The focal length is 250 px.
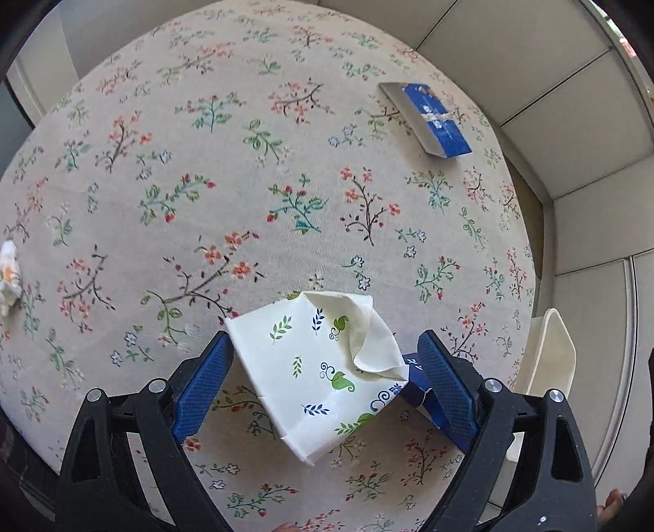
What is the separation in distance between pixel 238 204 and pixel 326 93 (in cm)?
13.3

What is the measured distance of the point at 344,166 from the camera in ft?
0.598

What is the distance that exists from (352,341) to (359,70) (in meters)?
0.257

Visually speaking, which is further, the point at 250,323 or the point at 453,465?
the point at 453,465

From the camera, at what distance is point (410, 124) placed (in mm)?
206

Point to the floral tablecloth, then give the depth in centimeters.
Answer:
[252, 197], 15.7 centimeters

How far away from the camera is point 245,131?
16.3 centimetres

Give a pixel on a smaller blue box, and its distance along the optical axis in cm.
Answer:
(425, 119), 19.1 cm

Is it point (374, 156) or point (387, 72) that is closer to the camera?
point (374, 156)

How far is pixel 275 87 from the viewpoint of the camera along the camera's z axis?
0.176 meters

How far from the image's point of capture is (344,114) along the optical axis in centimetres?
19.1

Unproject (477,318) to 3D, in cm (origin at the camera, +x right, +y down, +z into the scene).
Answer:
(13.8, 4.6, 19.8)

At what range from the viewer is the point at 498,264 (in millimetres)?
222

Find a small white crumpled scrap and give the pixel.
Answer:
(7, 278)

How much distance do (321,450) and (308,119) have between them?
224 mm

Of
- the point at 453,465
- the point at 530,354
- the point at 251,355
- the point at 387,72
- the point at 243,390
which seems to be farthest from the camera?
the point at 530,354

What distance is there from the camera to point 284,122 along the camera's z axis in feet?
0.572

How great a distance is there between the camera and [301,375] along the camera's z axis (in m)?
0.111

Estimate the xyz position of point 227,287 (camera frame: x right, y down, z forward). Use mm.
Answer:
(-59, 12, 141)

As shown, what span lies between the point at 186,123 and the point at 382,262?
0.607 ft
